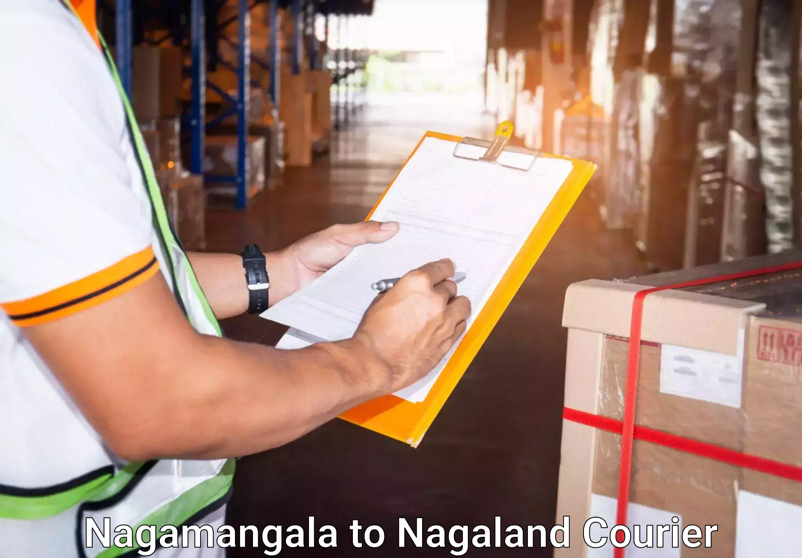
1. camera to the white paper form at (x=432, y=233) distance pls
(Unit: m) Digits only.
1.36
2. Estimate the physical length of the orange clipboard at (x=542, y=233) from the picture. (Unit: m) Digits only.
0.31
3. I'm curious how long the white paper form at (x=432, y=233) is. (Unit: m) Digits only.
0.32
4. From the orange clipboard at (x=542, y=233), how far is the white paper form at (x=432, y=233), in m? Digits only.
0.11
